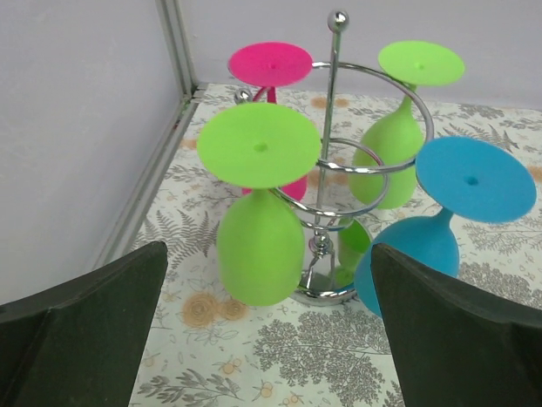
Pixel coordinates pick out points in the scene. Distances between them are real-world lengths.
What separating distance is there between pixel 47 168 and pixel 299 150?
33.5 cm

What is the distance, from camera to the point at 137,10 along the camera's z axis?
538 millimetres

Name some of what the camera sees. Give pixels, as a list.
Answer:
- green glass (258, 248)
- blue glass (412, 254)
- pink glass (271, 64)

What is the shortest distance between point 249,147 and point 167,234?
0.317 metres

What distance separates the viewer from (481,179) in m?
0.218

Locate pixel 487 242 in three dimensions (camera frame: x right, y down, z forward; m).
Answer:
(0.301, 0.055, 0.462)

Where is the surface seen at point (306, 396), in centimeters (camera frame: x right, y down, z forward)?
(3.7, 20.3, 35.3)

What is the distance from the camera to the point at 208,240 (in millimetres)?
476

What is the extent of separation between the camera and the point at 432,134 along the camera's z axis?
0.830 feet

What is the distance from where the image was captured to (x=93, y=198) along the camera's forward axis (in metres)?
0.484

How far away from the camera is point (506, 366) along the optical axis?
0.207 ft

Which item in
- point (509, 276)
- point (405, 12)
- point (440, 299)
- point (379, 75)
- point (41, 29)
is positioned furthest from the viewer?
point (405, 12)

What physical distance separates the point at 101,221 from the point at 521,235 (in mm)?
610

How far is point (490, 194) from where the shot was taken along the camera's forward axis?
0.209 meters

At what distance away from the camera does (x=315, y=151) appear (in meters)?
0.202

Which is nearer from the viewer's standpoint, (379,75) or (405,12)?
(379,75)

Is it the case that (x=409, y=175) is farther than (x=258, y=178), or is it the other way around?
(x=409, y=175)

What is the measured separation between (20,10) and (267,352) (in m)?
0.438
